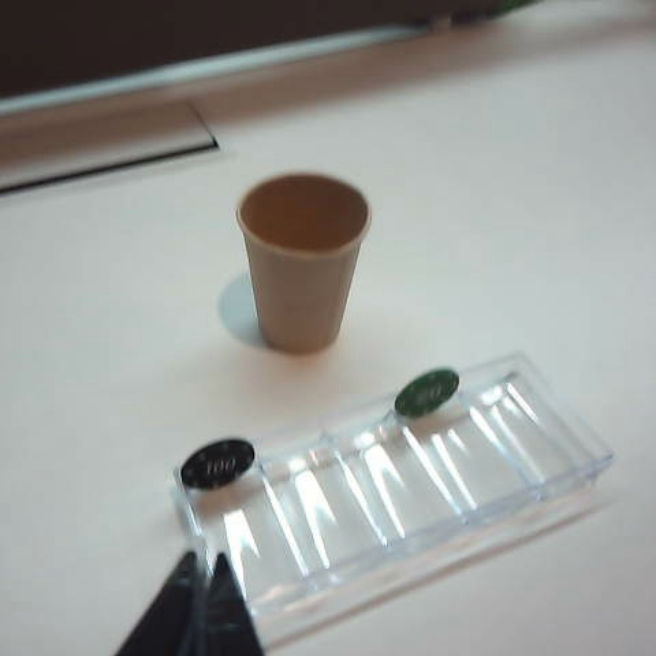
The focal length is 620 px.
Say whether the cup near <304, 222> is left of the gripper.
no
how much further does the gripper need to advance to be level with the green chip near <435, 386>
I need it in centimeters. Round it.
about 21 centimeters
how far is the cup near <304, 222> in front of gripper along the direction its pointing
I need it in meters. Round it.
about 0.29 meters
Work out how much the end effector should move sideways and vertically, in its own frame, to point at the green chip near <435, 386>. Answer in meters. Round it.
0.10 meters to the right / 0.11 meters down
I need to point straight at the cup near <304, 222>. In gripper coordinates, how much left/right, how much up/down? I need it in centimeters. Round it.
3 centimeters to the right / 4 centimeters down
